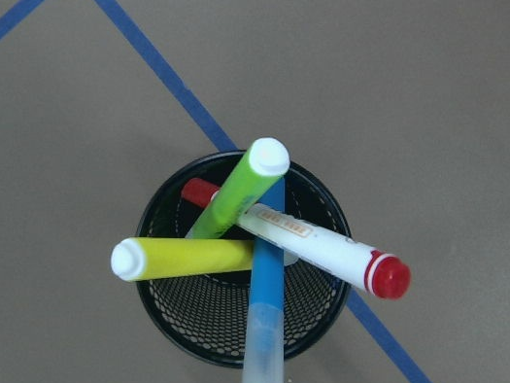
Q1. Suppose someone rolled the red cap located at x=391, y=275 directly at the blue pen located at x=261, y=374. Would it head toward the right or left of the photo?
A1. Left

Q2. Would moving the red cap located at x=391, y=275 leftward in the camera view bring it horizontally closer to the blue pen located at x=261, y=374?
A2. Yes

Q3. If you pan a magnifier downward starting at the photo's top edge, which of the blue pen located at x=261, y=374 or the red cap located at x=391, y=275 does it pass over first?
A3. The red cap

